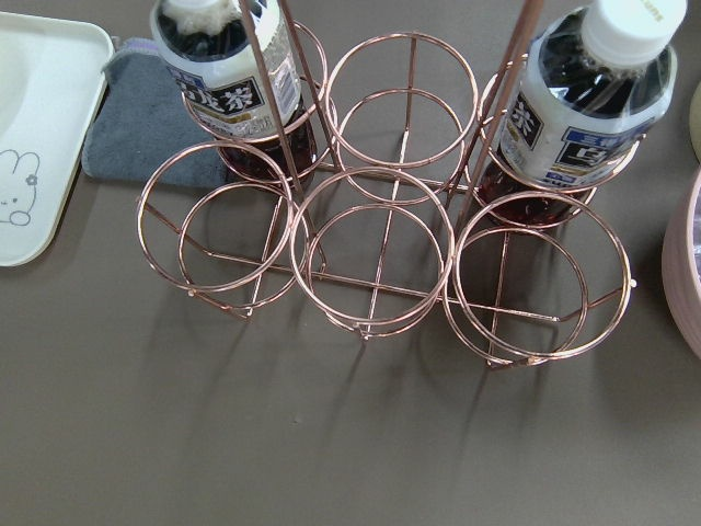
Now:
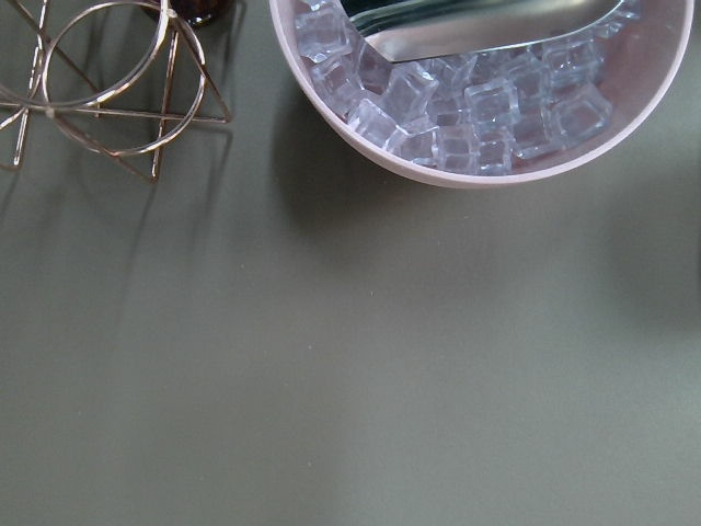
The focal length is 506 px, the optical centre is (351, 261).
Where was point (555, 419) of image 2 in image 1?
out of view
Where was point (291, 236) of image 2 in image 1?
[616, 433]
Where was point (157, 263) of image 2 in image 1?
[488, 444]
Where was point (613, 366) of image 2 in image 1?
out of view
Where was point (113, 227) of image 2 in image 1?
[448, 405]
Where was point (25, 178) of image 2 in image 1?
[371, 350]
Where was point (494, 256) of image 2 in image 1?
out of view
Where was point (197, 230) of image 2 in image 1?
[526, 417]
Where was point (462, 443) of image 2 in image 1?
out of view
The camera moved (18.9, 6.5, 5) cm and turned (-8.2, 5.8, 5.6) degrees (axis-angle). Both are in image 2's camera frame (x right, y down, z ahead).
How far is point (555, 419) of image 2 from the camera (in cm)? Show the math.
Match in image 1: out of view, so can't triangulate
Depth ≈ 31.1 cm
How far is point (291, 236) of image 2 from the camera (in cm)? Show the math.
Match in image 1: (616, 433)
Lens distortion: small
Without the rotation = (616, 433) rotated by (8.2, -5.8, -5.6) degrees = (557, 328)
Shift in x = 557 − 291 = 266 px
Pixels from centre = 557 − 351 = 206 px
Depth = (focal length × move right − pixels from centre × move ahead) / shift = (506 × 18.9 − 206 × 5) / 266 = (9563.4 − 1030) / 266 = 8533.4 / 266 = 32.1 cm
